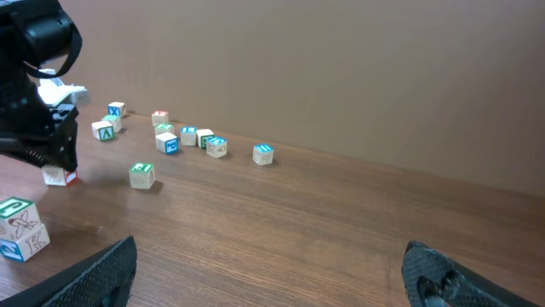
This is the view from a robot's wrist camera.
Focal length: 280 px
Prompt: If I wanted my jaws lined up with the plain pale wooden cube at (20,217), how far would I slide sideways?
Response: 0.255 m to the left

Prompt: In the direction the fingers point, how far is the plain pale wooden cube at (20,217) ahead of the jaws?
Response: approximately 0.153 m

